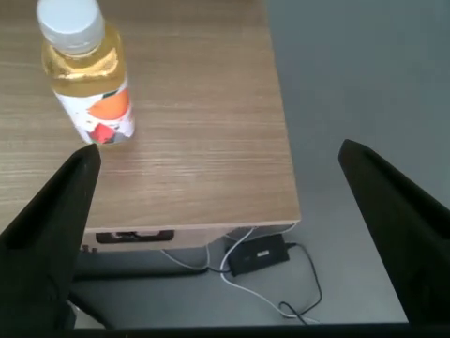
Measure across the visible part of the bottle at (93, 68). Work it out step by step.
Actual span: about 5.7 cm
Opposite edges: (48, 76), (125, 64)
Apparent span = sqrt((125 - 48)^2 + (76 - 64)^2) = 78 px
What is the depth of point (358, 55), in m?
1.43
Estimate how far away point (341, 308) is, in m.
1.06
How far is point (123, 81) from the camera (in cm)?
24.7
